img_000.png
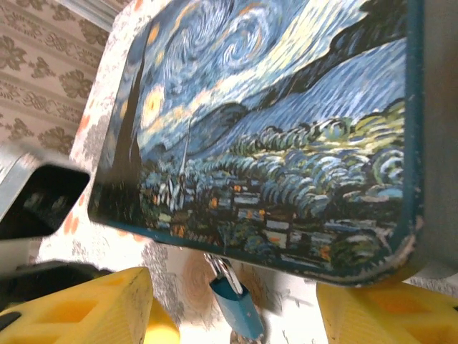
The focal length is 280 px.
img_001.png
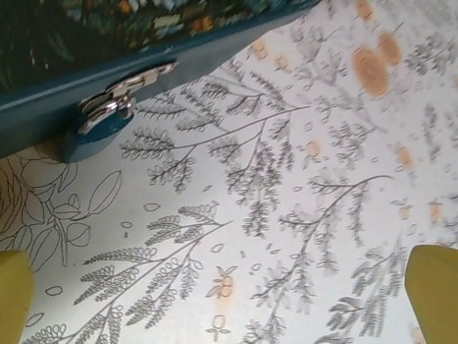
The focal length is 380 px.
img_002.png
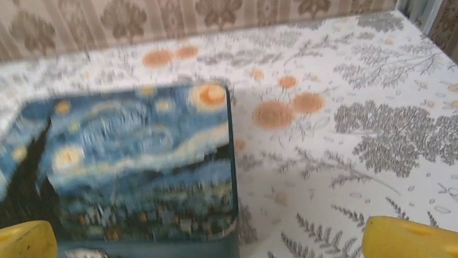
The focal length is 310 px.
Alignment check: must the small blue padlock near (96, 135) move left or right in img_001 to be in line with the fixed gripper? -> right
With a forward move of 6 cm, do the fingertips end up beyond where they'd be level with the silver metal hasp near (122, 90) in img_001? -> yes
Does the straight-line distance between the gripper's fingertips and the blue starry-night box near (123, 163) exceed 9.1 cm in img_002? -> yes
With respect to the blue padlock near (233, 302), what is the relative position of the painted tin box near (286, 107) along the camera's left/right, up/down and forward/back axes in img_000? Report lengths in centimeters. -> 1.4 cm to the right, then 7.5 cm up, then 4.9 cm back
